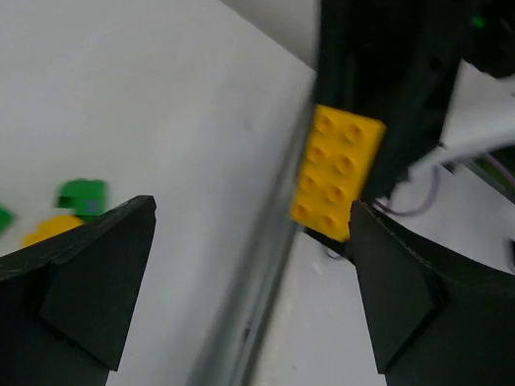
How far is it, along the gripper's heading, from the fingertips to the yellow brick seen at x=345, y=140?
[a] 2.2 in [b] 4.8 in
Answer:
[a] 2.2 in
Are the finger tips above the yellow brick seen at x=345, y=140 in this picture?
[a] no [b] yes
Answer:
[a] no
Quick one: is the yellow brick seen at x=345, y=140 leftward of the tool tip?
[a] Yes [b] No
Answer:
[b] No
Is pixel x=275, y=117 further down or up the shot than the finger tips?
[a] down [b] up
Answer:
[b] up
